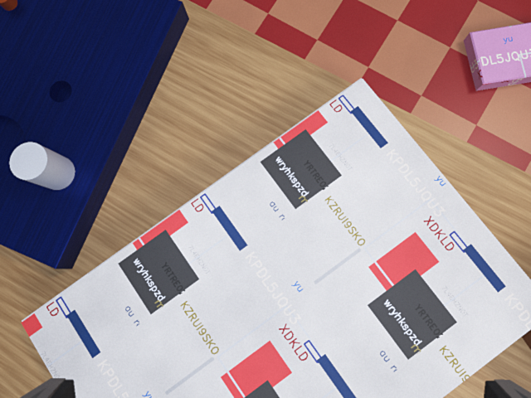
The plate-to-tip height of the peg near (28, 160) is 3 cm.
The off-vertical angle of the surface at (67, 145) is 90 degrees.
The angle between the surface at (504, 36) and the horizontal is 0 degrees.
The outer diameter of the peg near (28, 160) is 2 cm.
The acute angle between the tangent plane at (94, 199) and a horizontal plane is 90 degrees.
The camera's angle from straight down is 10 degrees.
